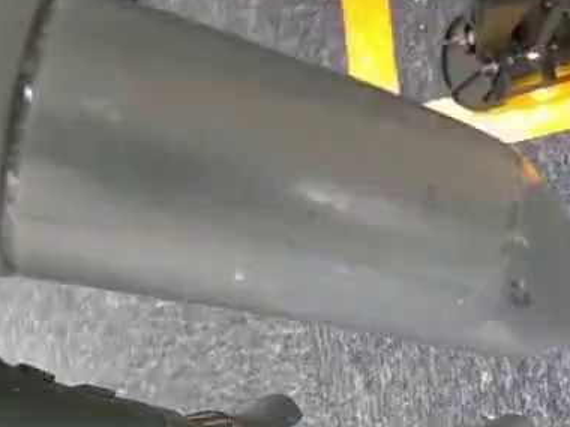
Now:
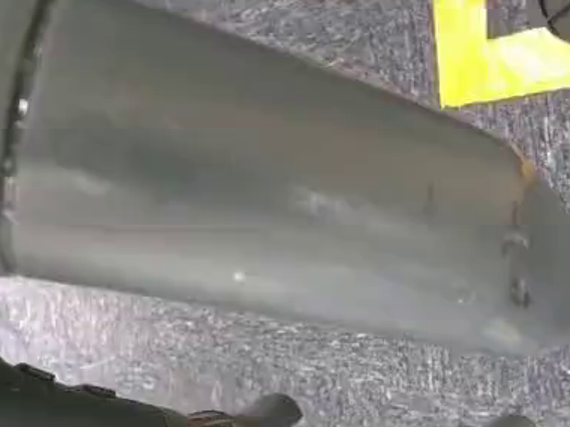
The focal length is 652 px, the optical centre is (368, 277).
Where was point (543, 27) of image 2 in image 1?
[449, 97]
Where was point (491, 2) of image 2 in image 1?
[402, 76]
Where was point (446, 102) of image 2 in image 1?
hidden
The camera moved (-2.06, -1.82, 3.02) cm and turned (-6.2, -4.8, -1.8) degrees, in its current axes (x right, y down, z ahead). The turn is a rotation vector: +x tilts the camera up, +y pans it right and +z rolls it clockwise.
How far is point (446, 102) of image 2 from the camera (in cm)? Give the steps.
Match in image 1: hidden, so can't triangulate
Depth by eye ≈ 71.8 cm
